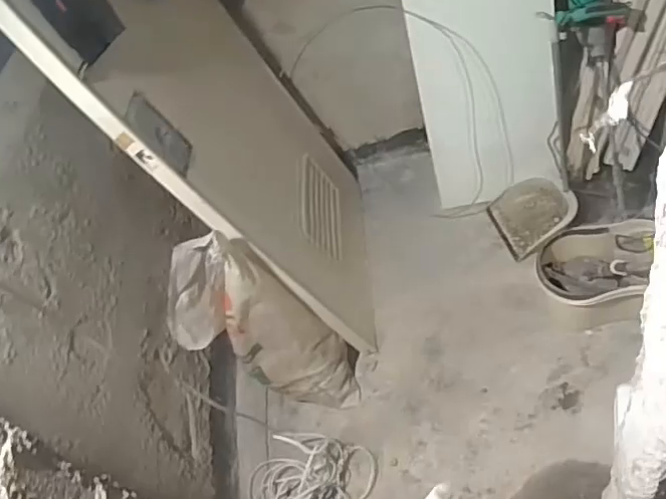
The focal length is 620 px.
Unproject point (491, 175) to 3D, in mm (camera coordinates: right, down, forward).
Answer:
(488, -238, 1897)

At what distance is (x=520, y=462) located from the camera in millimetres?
1455

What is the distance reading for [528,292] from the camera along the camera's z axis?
1796mm

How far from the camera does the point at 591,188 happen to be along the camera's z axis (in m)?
1.979

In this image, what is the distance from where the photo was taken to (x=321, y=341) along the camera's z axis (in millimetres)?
1655

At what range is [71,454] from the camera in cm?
111.4

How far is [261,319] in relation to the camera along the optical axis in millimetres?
1493

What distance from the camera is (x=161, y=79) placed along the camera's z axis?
1240mm

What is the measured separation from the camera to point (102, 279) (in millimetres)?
1393

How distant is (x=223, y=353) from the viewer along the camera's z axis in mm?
1978

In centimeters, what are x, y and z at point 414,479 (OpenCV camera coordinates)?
(20.7, 62.8, 160.6)

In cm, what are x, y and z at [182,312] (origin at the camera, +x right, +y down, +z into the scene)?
(-39.0, 14.2, 154.8)
